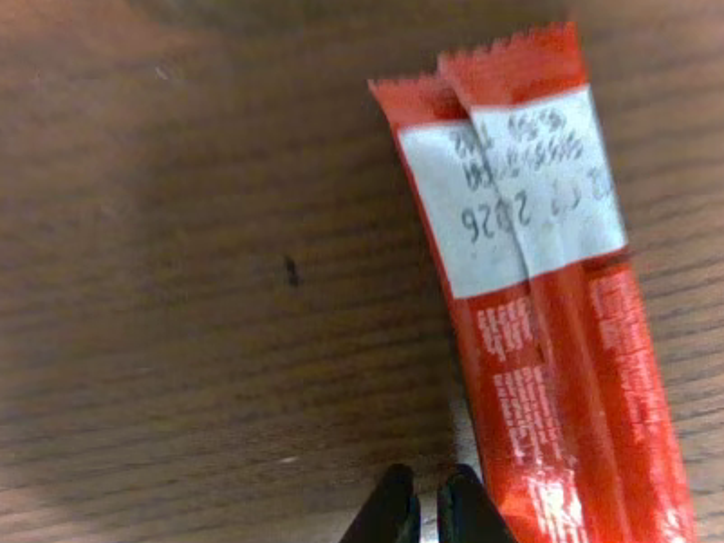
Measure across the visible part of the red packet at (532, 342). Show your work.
Real size ≈ 2.7 cm
Edge pixels: (463, 361), (643, 314)
Apparent size = √((643 - 463)² + (361 - 314)²) = 186 px
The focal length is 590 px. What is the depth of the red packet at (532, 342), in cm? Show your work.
Depth = focal length · real size / apparent size = 590 · 2.7 / 186 = 8.6 cm
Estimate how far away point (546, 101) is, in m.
0.082
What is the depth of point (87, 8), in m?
0.084
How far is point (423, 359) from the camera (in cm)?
9.6
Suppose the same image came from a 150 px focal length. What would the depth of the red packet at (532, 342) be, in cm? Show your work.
Depth = focal length · real size / apparent size = 150 · 2.7 / 186 = 2.2 cm
